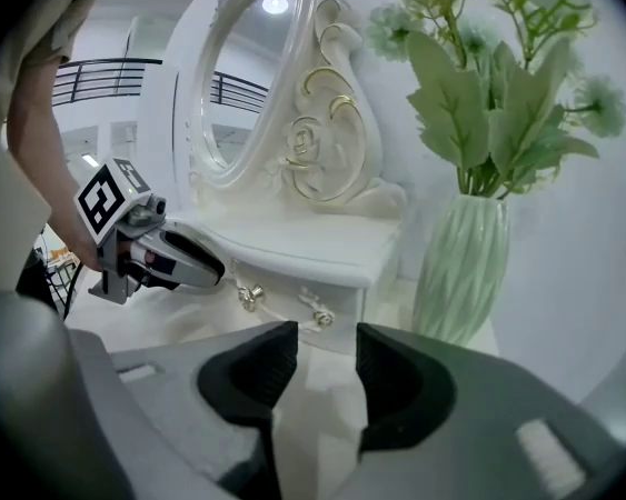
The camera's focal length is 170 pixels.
the small white drawer seen at <302, 289> depth estimate: 11.5 cm.
pixel <207, 266> to the ribbed green vase seen at <459, 280> straight line: 23.8 cm.
distance camera to the ribbed green vase seen at <459, 280>: 7.2 cm.
less depth (pixel <207, 266> vs pixel <310, 183>): Pixel <207, 266>.
pixel <310, 281> range from camera: 10.8 cm.
pixel <465, 240> depth from viewpoint: 6.7 cm.
pixel <271, 305> observed depth: 13.9 cm.
closer to viewer pixel <269, 153> vs pixel <313, 337>: Pixel <313, 337>.
